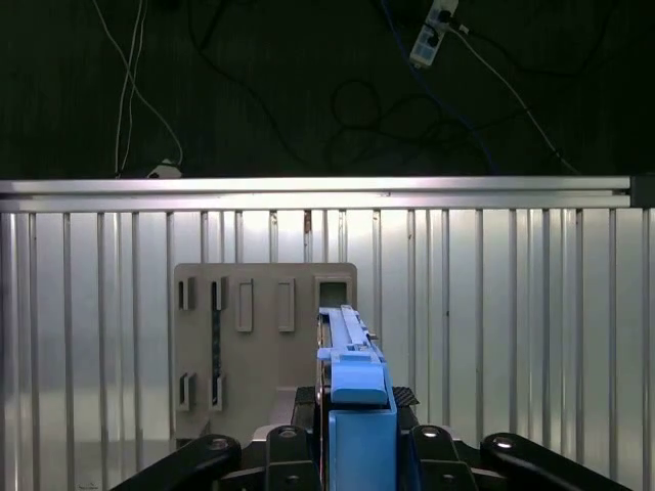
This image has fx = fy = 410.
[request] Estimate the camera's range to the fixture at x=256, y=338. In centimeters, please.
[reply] 46.3
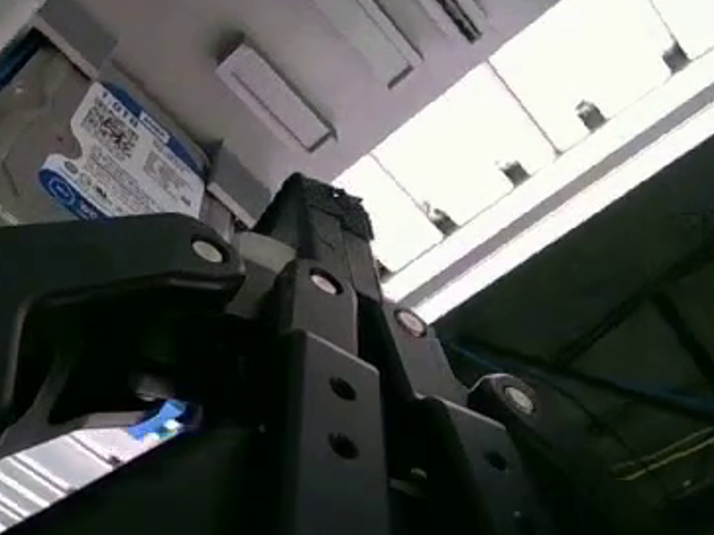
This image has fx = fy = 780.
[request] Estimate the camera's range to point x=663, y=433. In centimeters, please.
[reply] 154.8
